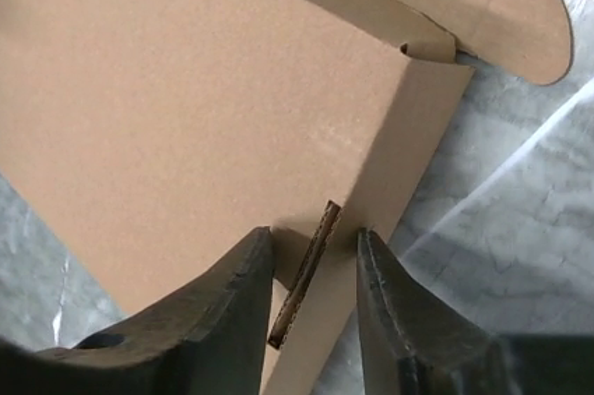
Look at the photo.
How much more forward travel do the fingers need to be level with the box near (221, 27)?
=> ~41 mm
Tell me if the box near (221, 27) is further right than the fingers.
=> no
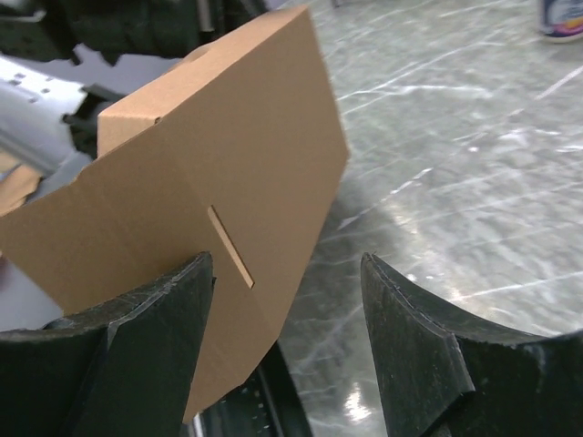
How much more forward travel do the fingers need to be level with the box near (223, 157)?
=> ~43 mm
Tell me if the box near (223, 157) is further right than the fingers.
=> no
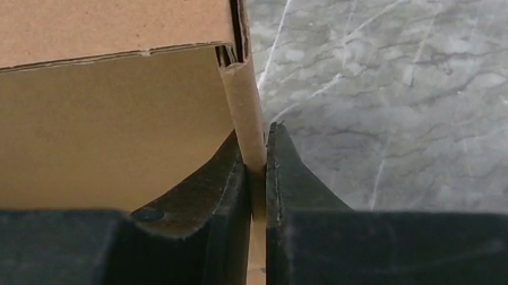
Tell me if the box near (59, 85) is further right than the fingers.
=> no
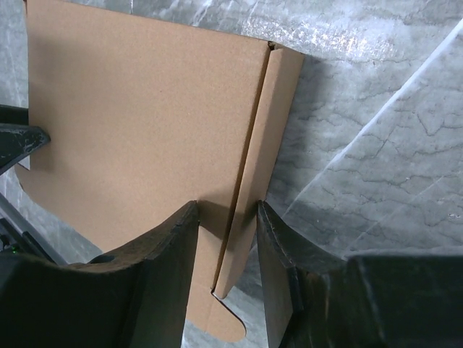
Tell me if the box near (163, 115) is further right than the fingers.
=> no
